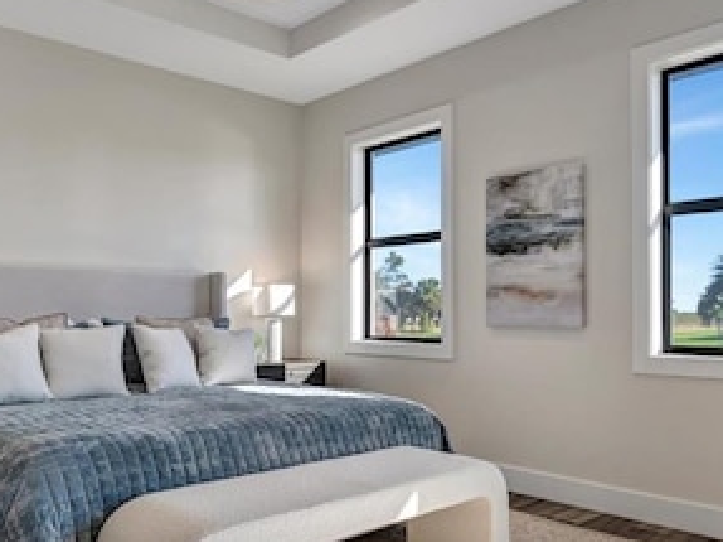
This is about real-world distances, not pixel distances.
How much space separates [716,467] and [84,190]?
390cm

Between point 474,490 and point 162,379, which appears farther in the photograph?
point 162,379

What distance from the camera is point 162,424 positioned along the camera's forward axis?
8.58 ft

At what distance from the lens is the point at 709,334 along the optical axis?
12.0 ft

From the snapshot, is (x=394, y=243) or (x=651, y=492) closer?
(x=651, y=492)

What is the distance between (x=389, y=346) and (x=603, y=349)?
159 centimetres

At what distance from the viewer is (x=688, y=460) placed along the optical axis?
3580mm

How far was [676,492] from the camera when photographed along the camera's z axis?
3.62 metres

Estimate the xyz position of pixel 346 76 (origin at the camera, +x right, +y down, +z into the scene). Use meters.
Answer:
(-0.13, -1.39, 5.21)

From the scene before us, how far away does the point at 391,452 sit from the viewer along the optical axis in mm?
2966

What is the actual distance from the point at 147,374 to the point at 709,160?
3.09 m

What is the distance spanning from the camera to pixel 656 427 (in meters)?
3.70

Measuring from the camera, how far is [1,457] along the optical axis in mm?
2248

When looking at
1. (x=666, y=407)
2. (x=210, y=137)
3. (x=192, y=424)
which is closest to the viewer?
(x=192, y=424)

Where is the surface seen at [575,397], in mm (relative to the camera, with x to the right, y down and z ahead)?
(1176, 712, 4029)

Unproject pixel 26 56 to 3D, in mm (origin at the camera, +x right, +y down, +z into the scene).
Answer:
(-2063, -1305, 4244)

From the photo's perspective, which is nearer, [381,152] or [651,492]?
[651,492]

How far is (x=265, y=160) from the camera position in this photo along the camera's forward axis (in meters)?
5.56

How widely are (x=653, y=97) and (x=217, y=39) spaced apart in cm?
252

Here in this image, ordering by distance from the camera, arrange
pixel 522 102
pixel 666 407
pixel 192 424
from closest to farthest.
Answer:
pixel 192 424 → pixel 666 407 → pixel 522 102

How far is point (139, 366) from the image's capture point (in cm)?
391

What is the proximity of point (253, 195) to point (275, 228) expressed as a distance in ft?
1.08

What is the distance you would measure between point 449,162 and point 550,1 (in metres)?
1.11
